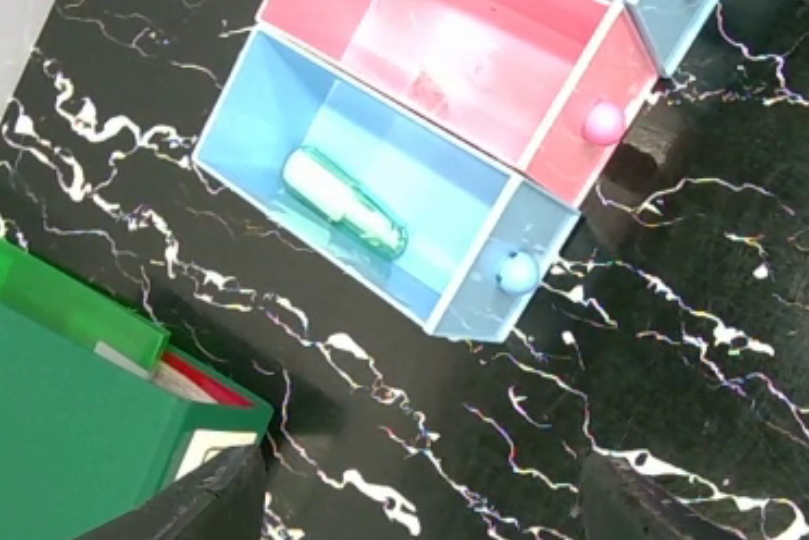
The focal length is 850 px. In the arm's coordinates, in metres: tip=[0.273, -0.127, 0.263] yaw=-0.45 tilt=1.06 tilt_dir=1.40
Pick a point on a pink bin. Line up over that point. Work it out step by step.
Pink bin: pixel (505, 53)
Where the gripper would land: (680, 470)
Error right in the image: about -0.079 m
Error up in the image: about 0.206 m
Image right, in the arm's axes = (cos(yaw), sin(yaw)) = (cos(-0.45), sin(-0.45)) = (0.900, -0.435)
Image up, in the arm's axes = (-sin(yaw), cos(yaw)) = (0.435, 0.900)
Move = error right * image right + error up * image up = -0.079 * (0.900, -0.435) + 0.206 * (0.435, 0.900) = (0.019, 0.220) m
Target = tip + move = (0.273, -0.127) + (0.019, 0.220) = (0.292, 0.093) m
Distance to move = sqrt(0.019^2 + 0.220^2) = 0.221 m
Lined up already (within 0.02 m)? 0.221 >= 0.02, so no
